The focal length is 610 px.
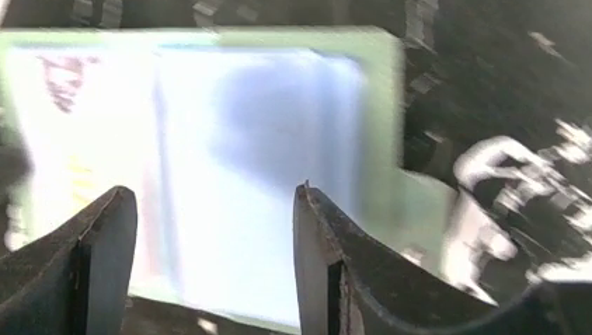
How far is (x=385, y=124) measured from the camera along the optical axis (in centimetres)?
18.4

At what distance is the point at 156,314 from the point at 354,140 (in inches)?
4.59

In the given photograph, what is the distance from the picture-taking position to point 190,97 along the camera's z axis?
19.6 centimetres

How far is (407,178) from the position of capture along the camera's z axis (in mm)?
187

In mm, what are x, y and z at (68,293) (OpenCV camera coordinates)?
(-33, 18, 87)

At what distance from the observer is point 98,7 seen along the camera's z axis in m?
0.21

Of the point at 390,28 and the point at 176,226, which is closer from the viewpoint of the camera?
the point at 390,28

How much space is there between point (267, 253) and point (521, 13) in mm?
107

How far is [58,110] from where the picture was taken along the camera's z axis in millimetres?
218

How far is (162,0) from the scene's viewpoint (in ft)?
0.65

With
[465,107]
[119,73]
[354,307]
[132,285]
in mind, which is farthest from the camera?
[132,285]

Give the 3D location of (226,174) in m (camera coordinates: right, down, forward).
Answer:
(-0.023, 0.002, 0.202)

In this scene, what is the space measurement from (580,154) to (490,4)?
0.152 feet

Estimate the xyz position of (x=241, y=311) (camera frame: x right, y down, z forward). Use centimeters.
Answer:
(-2.0, 5.1, 22.1)

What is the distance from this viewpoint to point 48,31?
21.7 centimetres

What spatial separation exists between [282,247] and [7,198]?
0.13 meters

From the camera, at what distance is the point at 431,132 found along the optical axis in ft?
0.59

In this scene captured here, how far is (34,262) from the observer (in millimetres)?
92

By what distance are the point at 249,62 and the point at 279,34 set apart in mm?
13

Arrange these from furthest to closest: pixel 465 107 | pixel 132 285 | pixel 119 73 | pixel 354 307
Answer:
pixel 132 285 > pixel 119 73 > pixel 465 107 > pixel 354 307

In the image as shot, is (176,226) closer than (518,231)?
No

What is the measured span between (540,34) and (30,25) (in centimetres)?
17.8
